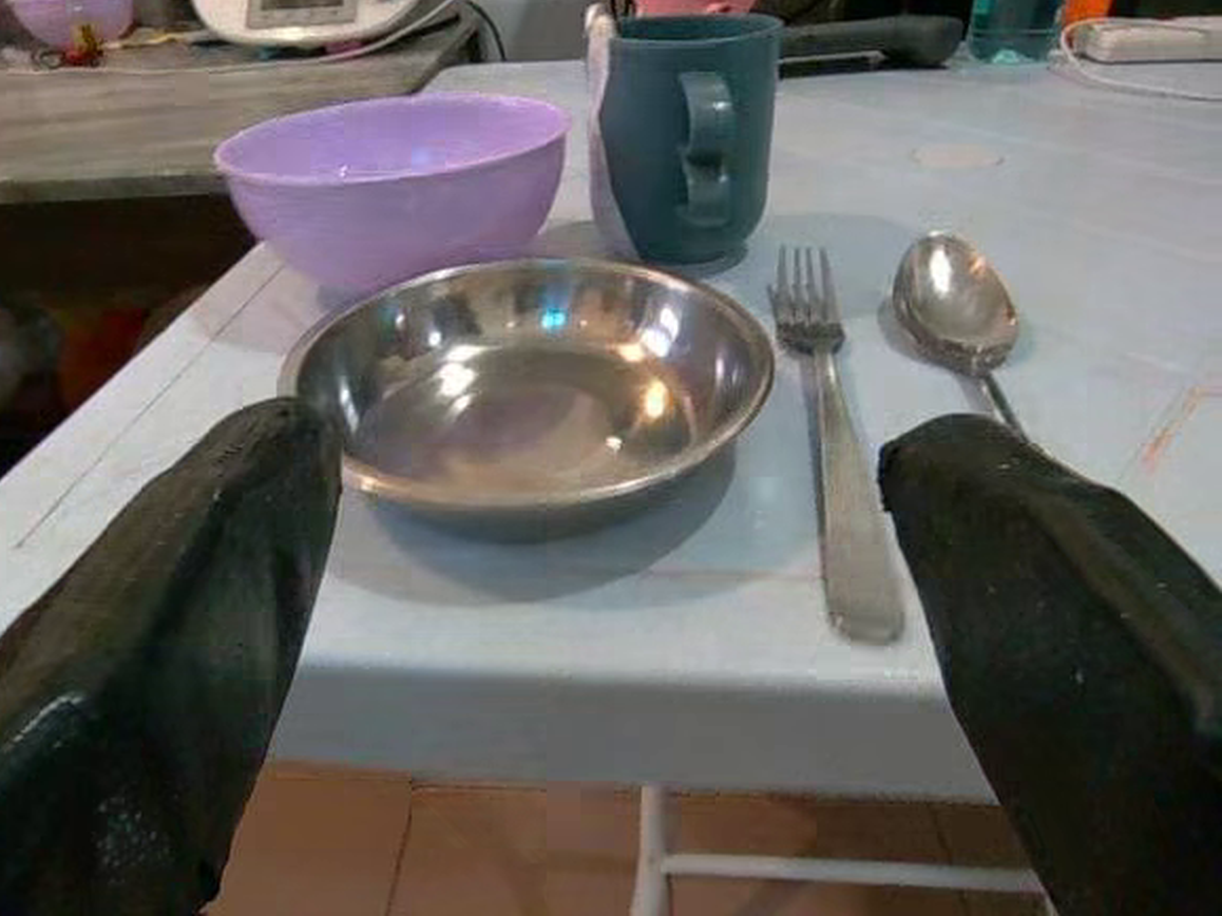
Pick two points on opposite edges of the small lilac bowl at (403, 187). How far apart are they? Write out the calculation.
Actual size ≈ 12.4 cm
Edges: (247, 223), (562, 151)
Size in the image = √((562 - 247)² + (223 - 151)²) = 323 px
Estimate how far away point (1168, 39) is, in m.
0.649
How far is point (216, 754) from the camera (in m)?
0.070
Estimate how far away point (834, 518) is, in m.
0.222
